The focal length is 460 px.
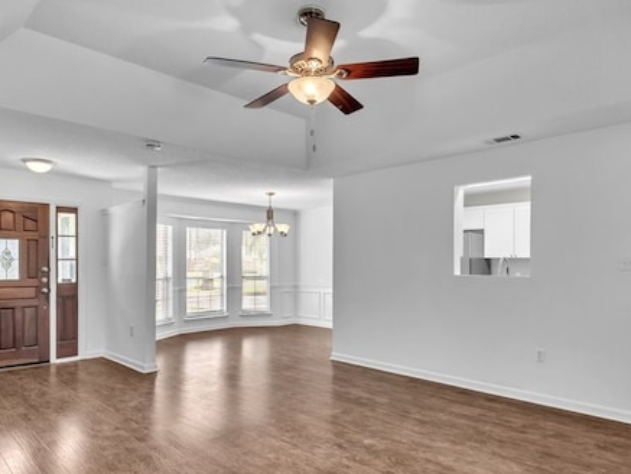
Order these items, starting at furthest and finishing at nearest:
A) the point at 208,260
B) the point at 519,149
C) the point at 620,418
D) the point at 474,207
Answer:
the point at 208,260 > the point at 474,207 > the point at 519,149 > the point at 620,418

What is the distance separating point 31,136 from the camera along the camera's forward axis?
4326mm

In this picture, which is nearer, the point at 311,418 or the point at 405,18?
the point at 405,18

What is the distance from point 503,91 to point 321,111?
7.06ft

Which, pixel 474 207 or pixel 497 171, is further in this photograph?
pixel 474 207

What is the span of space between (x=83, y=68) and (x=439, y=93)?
10.1 ft

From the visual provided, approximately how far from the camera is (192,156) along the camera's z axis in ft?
16.9

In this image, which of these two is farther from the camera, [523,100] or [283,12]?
[523,100]

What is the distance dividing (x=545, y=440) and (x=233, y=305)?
698 centimetres

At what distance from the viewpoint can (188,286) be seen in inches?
348

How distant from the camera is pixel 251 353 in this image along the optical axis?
6793 mm

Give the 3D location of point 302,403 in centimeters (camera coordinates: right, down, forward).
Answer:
(-12, 160, 432)

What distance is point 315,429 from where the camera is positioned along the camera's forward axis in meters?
3.64

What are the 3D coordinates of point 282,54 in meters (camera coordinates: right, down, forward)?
(-0.27, -1.46, 3.77)

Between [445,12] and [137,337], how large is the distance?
16.1 feet

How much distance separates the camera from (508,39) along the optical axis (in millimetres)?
3629

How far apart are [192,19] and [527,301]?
12.6 feet

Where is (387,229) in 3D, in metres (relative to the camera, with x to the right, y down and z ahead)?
(0.90, -0.09, 5.74)

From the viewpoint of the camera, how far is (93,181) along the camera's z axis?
659cm

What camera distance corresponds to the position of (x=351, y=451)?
3214mm

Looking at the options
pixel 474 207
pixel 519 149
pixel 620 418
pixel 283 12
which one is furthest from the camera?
pixel 474 207

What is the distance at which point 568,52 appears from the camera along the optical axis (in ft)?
11.7

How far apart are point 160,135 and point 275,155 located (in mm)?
1417
